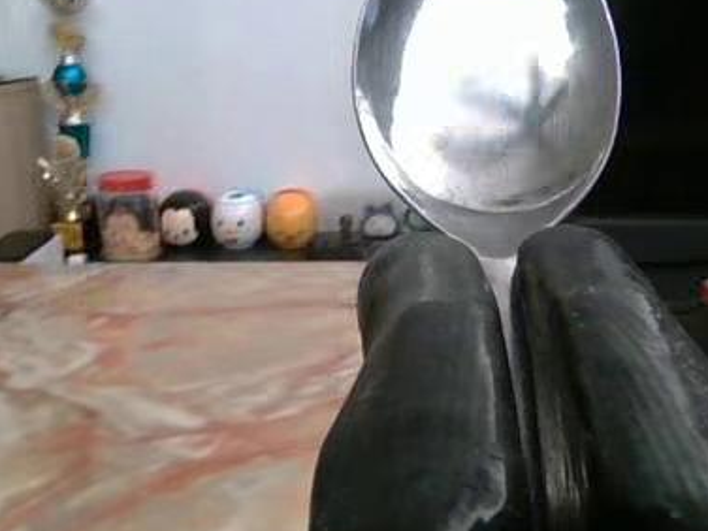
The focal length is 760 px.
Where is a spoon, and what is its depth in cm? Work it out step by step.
Position in the image: (486, 63)
Edges: (358, 34), (602, 170)
Apparent size = √((602 - 358)² + (170 - 34)²) = 279 px
Actual size ≈ 4.3 cm
Depth = focal length · actual size / apparent size = 760 · 4.3 / 279 = 11.7 cm
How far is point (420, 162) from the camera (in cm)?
11.5
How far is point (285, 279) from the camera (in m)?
0.851
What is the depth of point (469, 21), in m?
0.114
